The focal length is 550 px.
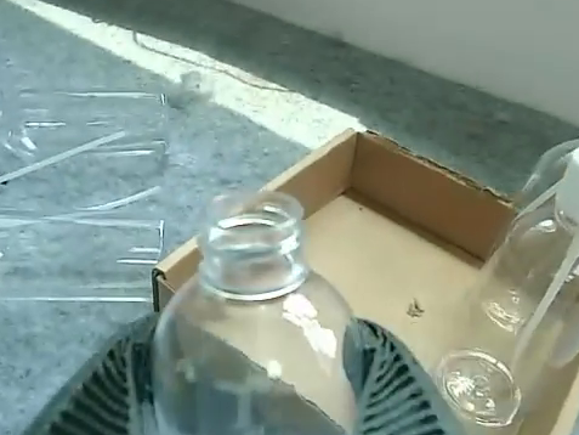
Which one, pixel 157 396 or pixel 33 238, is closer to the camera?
pixel 157 396

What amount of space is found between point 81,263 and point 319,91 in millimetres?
230

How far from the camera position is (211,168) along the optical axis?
1.099 feet

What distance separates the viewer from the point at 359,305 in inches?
10.40

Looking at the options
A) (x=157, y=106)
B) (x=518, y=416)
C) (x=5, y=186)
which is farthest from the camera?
(x=157, y=106)

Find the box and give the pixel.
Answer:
[384,231]

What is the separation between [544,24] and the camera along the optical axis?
0.400m

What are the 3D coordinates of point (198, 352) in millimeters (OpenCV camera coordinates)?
(-17, 26, 103)

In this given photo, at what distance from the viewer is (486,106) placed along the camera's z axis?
43.0cm

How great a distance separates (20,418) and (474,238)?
0.744 feet

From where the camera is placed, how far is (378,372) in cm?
10.3

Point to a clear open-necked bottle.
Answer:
(247,352)

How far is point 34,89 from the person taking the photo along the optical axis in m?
0.377

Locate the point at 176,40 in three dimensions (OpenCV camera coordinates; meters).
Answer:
(-0.094, -0.146, 0.455)

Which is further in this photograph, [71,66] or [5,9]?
[5,9]

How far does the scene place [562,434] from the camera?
0.185 m

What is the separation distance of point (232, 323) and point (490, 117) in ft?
1.209

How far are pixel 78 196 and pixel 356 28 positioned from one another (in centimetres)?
29.1

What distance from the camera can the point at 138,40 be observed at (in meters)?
0.448
